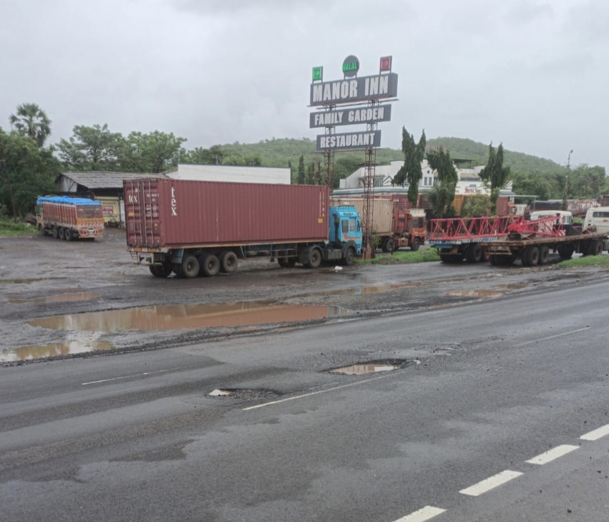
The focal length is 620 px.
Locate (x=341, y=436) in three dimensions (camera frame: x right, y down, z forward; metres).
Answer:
(0.36, 1.75, 6.26)

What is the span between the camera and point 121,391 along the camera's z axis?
8199 mm

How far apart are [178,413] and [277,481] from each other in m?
2.32

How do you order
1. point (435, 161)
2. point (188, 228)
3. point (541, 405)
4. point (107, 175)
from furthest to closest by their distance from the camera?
1. point (435, 161)
2. point (107, 175)
3. point (188, 228)
4. point (541, 405)

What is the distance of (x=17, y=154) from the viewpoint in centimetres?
5230

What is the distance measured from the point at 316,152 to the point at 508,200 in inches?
1852

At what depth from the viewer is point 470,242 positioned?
31.7m

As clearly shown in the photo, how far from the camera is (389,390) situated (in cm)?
816

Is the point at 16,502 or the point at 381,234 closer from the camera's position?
the point at 16,502

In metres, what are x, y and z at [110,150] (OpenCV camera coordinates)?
(-22.75, -12.97, 71.50)

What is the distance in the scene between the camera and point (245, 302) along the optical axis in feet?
60.7

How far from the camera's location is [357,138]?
34.0 metres

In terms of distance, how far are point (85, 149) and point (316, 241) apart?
164ft

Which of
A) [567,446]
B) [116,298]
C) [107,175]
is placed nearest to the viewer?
[567,446]

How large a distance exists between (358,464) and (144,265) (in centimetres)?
2445

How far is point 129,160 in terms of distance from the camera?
70.2 m

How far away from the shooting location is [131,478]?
5244mm

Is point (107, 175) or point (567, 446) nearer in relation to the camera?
point (567, 446)

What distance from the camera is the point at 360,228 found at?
3318 cm

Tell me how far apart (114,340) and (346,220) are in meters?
20.9

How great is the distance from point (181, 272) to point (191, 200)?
2913 millimetres

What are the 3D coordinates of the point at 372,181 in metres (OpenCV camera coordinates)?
(3.90, -4.53, 35.52)

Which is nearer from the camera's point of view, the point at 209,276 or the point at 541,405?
the point at 541,405
